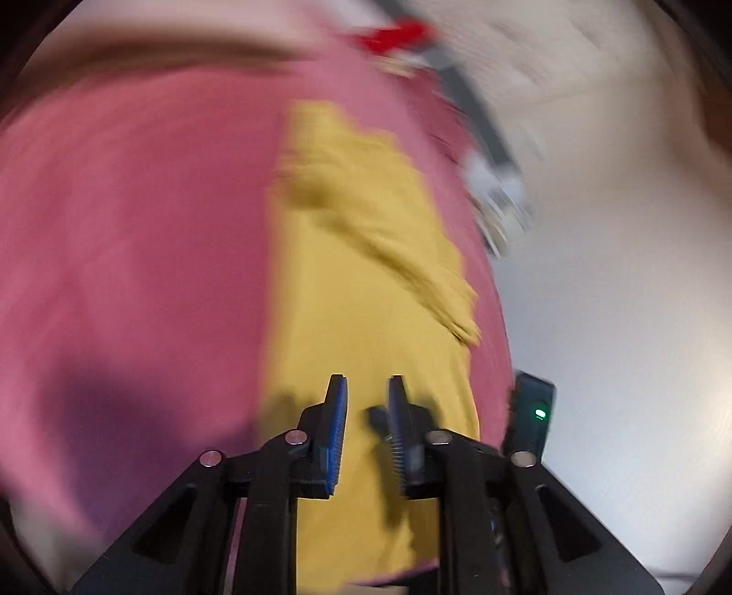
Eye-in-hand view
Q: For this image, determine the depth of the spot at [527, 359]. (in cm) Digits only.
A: 152.0
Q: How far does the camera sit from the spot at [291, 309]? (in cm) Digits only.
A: 15.4
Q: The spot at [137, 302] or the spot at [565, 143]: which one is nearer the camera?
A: spot at [137, 302]
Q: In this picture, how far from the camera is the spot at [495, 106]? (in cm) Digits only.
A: 134.9
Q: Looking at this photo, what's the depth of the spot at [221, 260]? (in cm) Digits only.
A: 12.5
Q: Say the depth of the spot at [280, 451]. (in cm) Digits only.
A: 7.2
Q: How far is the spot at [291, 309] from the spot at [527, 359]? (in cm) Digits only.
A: 174.7
